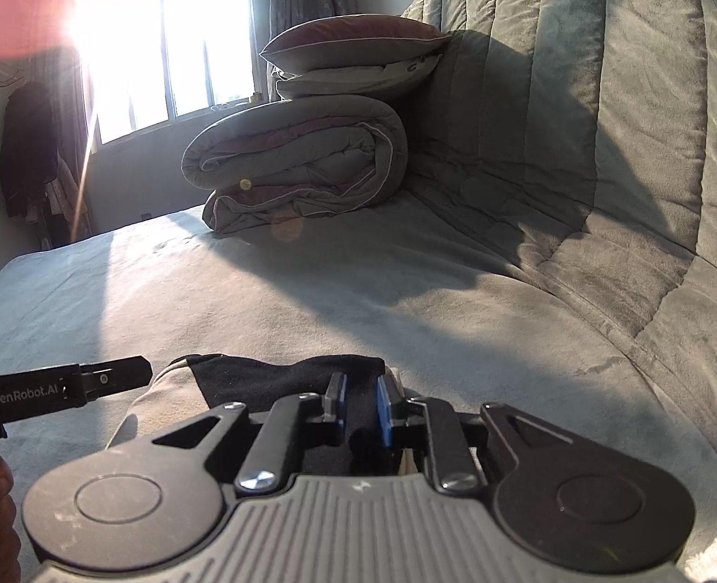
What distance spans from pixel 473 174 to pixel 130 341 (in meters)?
0.581

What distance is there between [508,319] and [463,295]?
6.2 centimetres

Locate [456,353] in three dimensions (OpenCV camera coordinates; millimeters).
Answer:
(78, 49, 263)

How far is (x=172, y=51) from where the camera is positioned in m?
1.782

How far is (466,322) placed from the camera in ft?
0.964

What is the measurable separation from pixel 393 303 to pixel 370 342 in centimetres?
6.7

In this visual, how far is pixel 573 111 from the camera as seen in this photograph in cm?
29.8

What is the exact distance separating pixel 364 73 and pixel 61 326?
0.801 metres

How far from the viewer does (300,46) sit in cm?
58.4

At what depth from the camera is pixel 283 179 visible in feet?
2.419

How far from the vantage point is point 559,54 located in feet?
0.974

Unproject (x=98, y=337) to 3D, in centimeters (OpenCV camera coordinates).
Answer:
(-36.6, 6.3, 38.0)

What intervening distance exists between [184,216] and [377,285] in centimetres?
97.4

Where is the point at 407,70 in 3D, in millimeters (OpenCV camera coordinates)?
(113, -513, 676)

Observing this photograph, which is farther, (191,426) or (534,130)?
(534,130)

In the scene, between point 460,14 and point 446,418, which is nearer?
point 446,418

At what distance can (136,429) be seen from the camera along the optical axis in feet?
0.538

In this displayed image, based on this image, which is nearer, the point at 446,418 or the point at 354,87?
the point at 446,418

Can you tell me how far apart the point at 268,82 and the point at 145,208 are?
4.079ft

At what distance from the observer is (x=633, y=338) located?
0.657 feet

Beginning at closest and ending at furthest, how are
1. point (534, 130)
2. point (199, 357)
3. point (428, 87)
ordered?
point (199, 357), point (534, 130), point (428, 87)

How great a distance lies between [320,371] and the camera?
19.0 centimetres

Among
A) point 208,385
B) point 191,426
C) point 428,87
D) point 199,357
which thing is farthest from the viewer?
point 428,87
